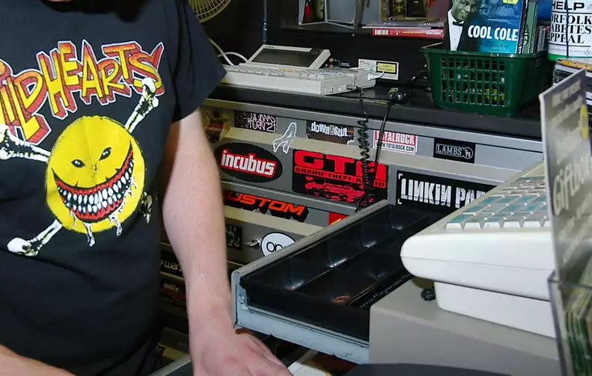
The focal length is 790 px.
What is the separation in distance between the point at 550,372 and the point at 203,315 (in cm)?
53

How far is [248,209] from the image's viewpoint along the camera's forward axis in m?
1.82

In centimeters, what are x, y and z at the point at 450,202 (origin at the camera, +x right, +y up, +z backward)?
(29, -3, -151)

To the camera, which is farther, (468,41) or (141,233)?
(468,41)

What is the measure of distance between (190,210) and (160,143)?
171 mm

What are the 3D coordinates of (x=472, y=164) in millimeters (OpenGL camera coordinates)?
(326, 46, -1498)

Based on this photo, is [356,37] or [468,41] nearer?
[468,41]

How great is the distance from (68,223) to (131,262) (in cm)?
14

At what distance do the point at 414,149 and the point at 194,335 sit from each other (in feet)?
2.10

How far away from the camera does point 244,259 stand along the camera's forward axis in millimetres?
1840

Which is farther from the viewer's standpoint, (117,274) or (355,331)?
(117,274)

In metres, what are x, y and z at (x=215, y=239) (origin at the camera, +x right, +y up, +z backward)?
(-0.13, -0.08, -1.31)

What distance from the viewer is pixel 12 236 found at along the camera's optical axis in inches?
41.3

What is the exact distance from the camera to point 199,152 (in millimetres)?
1333

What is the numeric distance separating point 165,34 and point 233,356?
19.5 inches

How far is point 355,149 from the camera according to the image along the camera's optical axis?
164cm

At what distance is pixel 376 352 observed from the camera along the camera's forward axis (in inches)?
36.5

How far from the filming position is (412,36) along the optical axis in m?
1.75

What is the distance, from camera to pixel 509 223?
0.83 metres

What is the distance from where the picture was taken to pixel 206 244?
129 cm

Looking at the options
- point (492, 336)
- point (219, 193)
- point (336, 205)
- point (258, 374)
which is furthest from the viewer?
point (336, 205)

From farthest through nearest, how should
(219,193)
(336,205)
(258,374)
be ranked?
(336,205)
(219,193)
(258,374)

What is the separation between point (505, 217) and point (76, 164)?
56 cm
